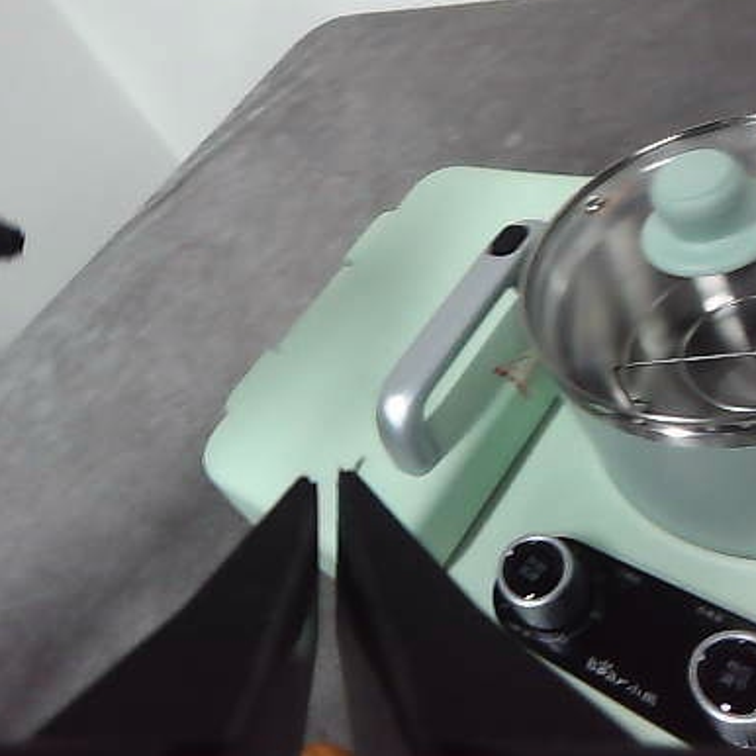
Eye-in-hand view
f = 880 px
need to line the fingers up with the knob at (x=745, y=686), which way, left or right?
right

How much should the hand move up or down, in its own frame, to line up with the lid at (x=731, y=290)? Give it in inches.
2.5 down

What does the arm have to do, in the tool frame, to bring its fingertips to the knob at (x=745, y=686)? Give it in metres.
0.141 to the right; 0.159 down; 0.125 forward

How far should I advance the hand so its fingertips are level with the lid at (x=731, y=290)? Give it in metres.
0.244

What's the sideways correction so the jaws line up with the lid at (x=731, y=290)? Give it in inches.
6.8 to the right

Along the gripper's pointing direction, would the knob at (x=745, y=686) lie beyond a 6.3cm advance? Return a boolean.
True

